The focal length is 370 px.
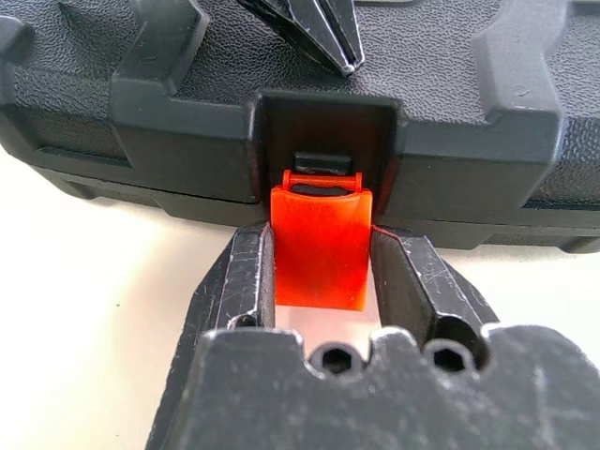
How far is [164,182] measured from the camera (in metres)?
0.115

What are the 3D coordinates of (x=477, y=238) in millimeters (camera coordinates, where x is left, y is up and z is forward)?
(-58, -5, 119)

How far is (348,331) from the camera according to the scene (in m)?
0.120

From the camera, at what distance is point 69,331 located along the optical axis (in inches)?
5.15

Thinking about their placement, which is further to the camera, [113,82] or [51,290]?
[51,290]

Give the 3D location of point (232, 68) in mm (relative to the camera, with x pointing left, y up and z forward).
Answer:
(18, 42, 102)

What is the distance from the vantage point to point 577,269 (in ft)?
0.453

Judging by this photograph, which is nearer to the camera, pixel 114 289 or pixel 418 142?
pixel 418 142

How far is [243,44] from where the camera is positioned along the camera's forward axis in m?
0.108

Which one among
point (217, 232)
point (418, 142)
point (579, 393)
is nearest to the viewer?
point (579, 393)

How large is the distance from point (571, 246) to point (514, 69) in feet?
0.244

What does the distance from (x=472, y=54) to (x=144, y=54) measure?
0.090 m

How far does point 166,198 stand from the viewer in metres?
0.123

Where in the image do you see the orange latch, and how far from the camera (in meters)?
[321, 246], 0.108 meters

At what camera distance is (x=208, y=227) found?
0.150 metres

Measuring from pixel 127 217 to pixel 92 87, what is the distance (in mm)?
65

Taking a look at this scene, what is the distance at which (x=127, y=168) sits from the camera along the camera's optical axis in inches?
4.43

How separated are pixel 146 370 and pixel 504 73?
0.457 ft
